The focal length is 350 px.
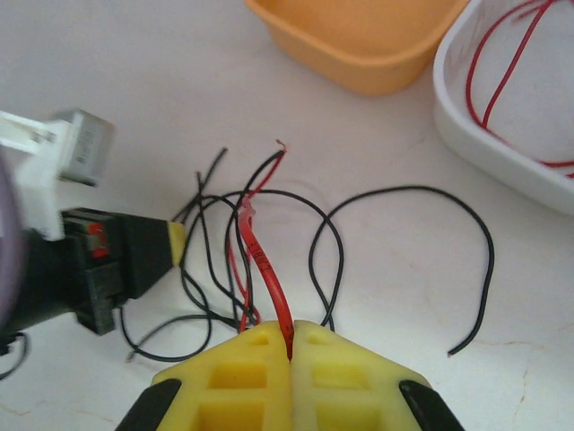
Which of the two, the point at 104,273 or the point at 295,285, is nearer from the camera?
the point at 104,273

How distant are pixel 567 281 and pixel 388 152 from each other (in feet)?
0.487

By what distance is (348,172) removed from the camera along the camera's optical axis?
0.279m

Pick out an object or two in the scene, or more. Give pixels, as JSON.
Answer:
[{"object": "red cable", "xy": [265, 270]}]

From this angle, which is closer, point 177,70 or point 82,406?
point 82,406

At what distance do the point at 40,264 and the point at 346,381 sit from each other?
7.41 inches

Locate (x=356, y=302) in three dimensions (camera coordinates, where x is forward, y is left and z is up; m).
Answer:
(0.260, -0.053, -0.064)

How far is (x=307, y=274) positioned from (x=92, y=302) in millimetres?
146

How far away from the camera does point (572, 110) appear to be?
25.0 cm

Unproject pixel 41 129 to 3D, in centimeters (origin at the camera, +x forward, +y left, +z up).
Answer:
(19.8, 13.9, 4.9)

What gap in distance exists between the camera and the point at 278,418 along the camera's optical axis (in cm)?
5.4

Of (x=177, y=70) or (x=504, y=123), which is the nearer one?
(x=504, y=123)

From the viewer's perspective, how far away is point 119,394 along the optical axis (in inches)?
11.23

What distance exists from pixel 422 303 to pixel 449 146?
0.117 meters

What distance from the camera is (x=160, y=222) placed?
0.251 meters

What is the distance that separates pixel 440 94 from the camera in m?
0.209

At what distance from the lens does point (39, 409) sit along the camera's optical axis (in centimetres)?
29.8

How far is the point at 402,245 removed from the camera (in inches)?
10.25
